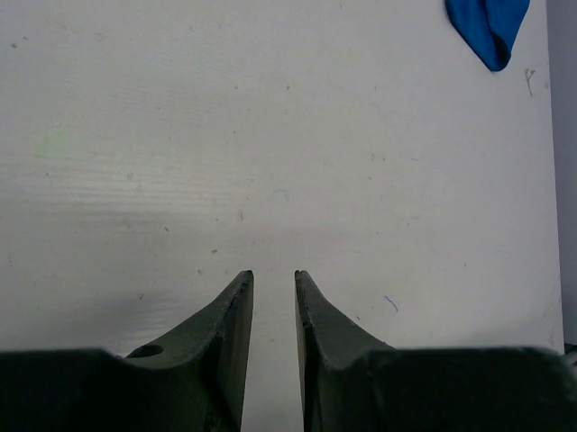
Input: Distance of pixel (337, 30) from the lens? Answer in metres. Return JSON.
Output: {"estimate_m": 0.297}
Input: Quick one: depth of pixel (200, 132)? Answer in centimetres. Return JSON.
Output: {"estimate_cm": 22.0}
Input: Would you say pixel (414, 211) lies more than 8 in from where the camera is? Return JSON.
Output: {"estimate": true}
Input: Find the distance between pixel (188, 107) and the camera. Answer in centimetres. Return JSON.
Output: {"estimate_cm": 21.7}
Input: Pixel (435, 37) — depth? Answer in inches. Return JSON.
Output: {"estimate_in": 15.3}
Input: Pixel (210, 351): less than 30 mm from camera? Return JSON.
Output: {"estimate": false}
